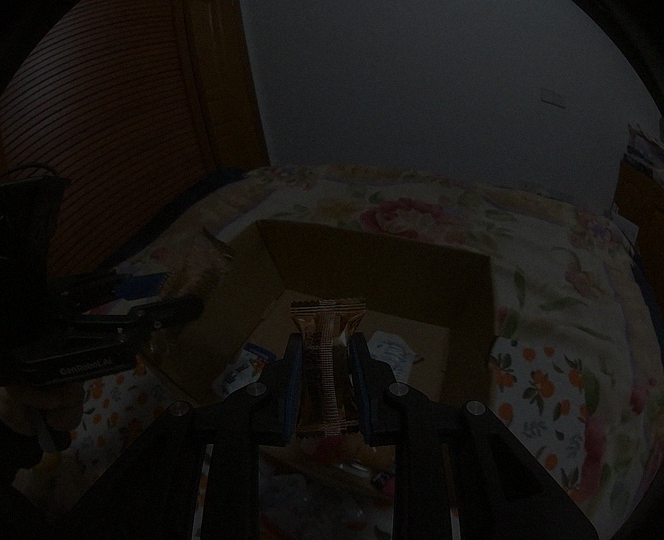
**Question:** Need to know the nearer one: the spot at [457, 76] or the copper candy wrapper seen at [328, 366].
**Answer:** copper candy wrapper seen at [328, 366]

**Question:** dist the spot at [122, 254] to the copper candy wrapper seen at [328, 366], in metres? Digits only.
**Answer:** 0.671

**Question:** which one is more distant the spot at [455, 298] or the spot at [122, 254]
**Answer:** spot at [122, 254]

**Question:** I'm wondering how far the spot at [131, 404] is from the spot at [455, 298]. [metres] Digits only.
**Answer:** 0.472

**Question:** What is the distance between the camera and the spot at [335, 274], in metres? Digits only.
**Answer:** 0.345

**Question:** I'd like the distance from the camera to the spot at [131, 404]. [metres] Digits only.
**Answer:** 0.261

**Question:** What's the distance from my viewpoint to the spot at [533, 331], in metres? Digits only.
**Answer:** 0.294

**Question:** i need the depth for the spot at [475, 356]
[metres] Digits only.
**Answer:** 0.188

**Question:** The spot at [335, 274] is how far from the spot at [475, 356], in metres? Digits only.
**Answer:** 0.208

